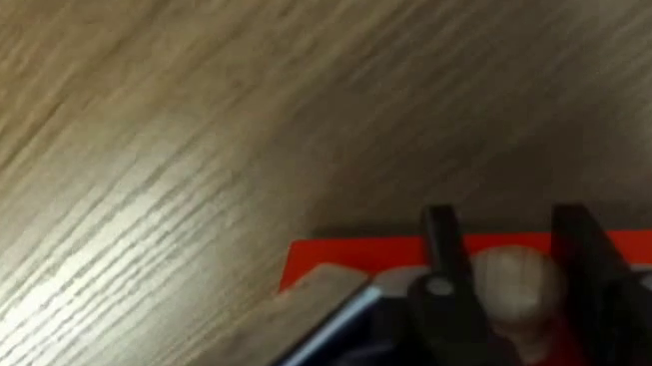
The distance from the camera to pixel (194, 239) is 9.2 in.
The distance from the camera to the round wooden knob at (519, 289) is 6.3 in.
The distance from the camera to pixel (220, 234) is 9.2 in.
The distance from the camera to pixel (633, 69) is 7.3 in.
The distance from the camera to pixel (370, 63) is 7.7 in.
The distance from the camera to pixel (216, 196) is 8.9 in.
